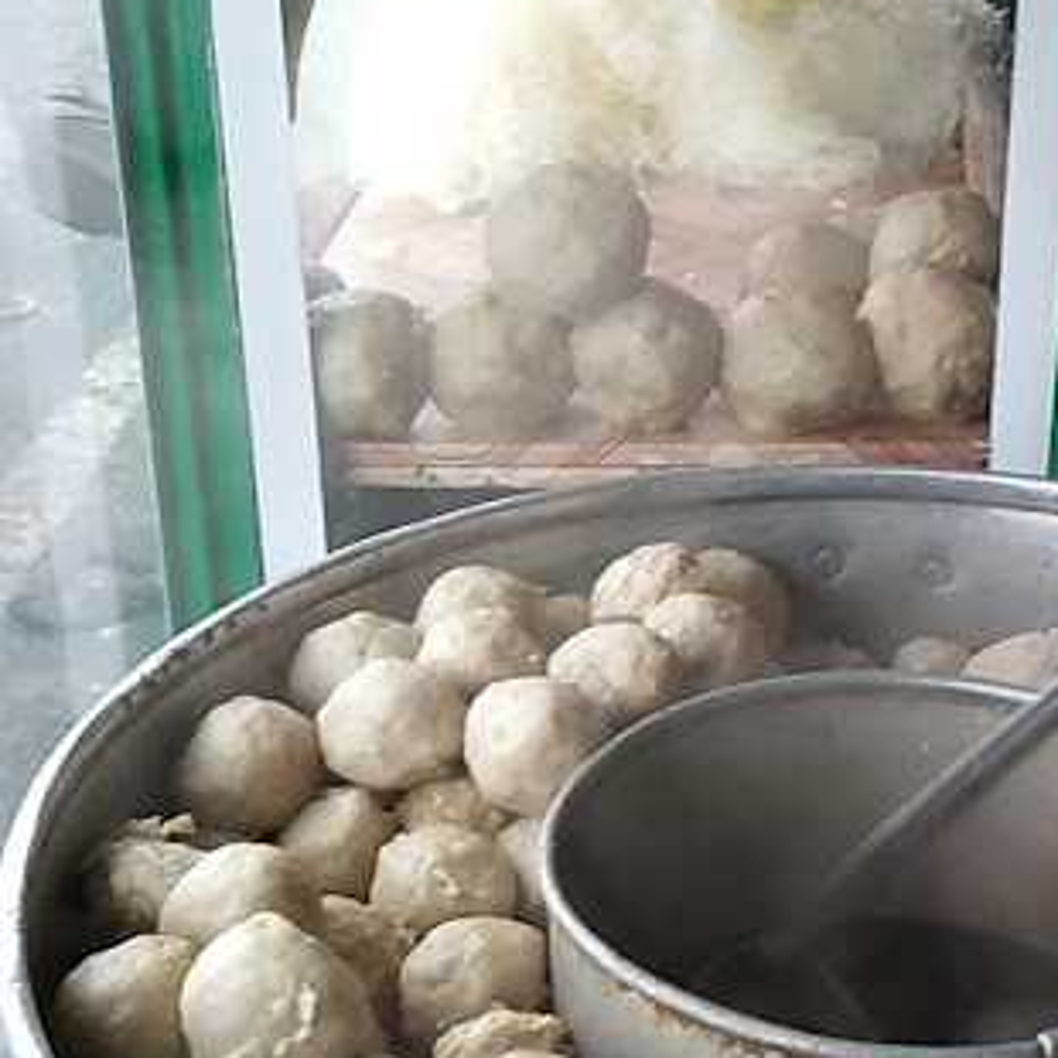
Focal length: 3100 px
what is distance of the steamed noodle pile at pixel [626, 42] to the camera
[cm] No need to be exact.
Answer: 129 centimetres or so.
